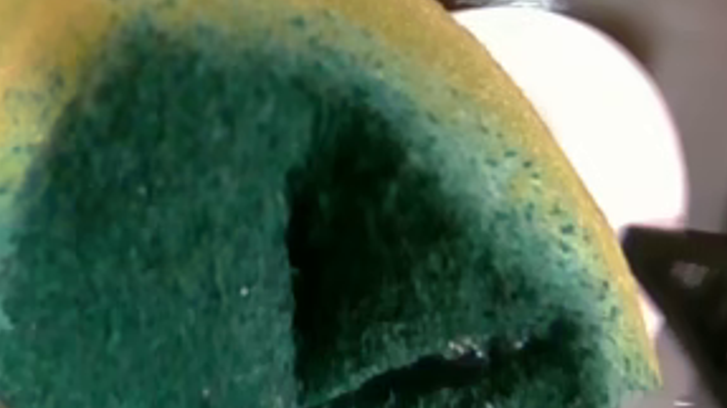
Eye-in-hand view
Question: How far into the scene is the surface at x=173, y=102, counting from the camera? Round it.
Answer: About 6 cm

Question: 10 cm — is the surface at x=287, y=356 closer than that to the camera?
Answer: Yes

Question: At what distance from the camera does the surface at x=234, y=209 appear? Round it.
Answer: About 6 cm

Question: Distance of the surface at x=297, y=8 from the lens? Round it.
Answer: About 6 cm

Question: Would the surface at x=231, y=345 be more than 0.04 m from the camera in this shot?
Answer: Yes

